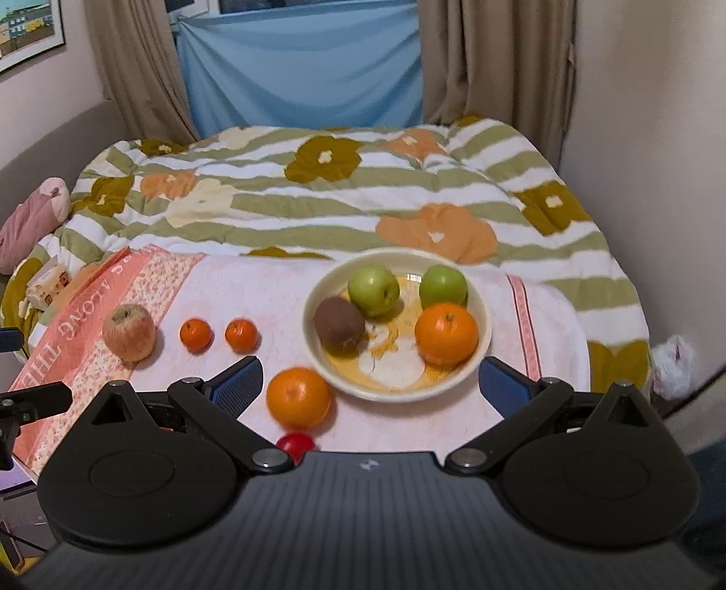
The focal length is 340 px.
Question: depth from camera for the lower-centre bowl at 484,318
Answer: 32.9 centimeters

Question: I'd like the distance from the camera to the loose orange at 298,398.
Answer: 26.6 centimeters

Question: How far apart, point to point, are the lower-centre bowl at 484,318 and the loose orange at 298,398?
Answer: 19.6 centimeters

Question: What's nearer the camera in this picture, the surface at 544,23 or the surface at 276,57?
Answer: The surface at 544,23

Question: How far do you reckon the surface at 544,23 is from the surface at 589,207?
Answer: 74.8 centimeters

Question: Could you estimate how far the surface at 221,91 is from the camera?
Answer: 134.0 centimeters

Question: How far are the surface at 504,376 and the surface at 276,57 from each other?
Answer: 159.3 centimeters

Question: The surface at 212,198 and the surface at 282,255: which is further from the camera?
Answer: The surface at 212,198

